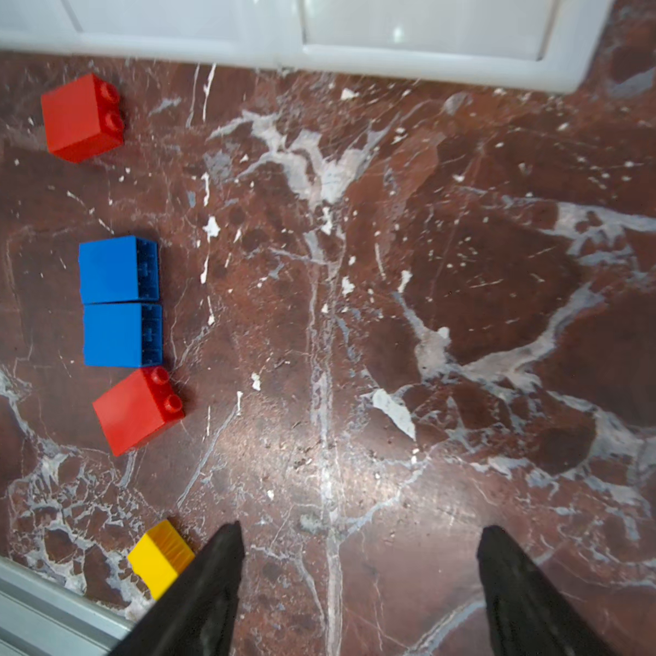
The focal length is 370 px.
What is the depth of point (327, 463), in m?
0.186
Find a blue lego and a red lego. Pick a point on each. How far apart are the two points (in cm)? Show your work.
Blue lego: pixel (115, 263), depth ≈ 19.9 cm
Red lego: pixel (79, 107), depth ≈ 20.4 cm
Offset across the image ≈ 8.4 cm
Depth offset = 20.4 − 19.9 = 0.5 cm
Total distance = √(offset across the image² + depth offset²) = √(8.4² + 0.5²) = 8.4 cm
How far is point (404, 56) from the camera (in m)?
0.141
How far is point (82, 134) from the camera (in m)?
0.203
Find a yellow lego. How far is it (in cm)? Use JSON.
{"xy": [159, 556], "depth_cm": 19.3}
